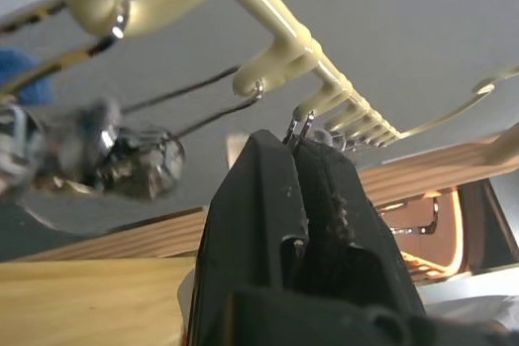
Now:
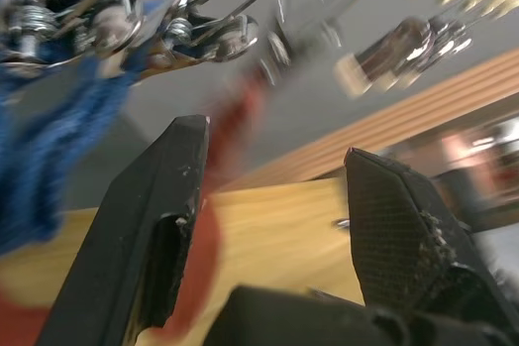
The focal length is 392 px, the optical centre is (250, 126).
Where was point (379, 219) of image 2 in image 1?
on the gripper
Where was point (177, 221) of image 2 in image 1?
on the gripper
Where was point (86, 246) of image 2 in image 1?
on the gripper
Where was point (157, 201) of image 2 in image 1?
on the gripper
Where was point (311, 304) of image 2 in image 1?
on the gripper
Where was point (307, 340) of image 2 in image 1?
on the gripper
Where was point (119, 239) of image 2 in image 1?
on the gripper
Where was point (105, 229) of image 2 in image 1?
on the gripper
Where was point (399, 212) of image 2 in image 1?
on the gripper
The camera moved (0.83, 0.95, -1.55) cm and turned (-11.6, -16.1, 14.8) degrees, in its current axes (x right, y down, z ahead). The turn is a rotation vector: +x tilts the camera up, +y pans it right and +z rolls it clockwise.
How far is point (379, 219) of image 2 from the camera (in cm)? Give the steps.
Match in image 1: it moves with the camera, so can't triangulate
Depth by eye: about 7.8 cm
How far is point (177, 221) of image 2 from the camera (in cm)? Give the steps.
Match in image 1: it moves with the camera, so can't triangulate
Depth by eye: about 6.2 cm
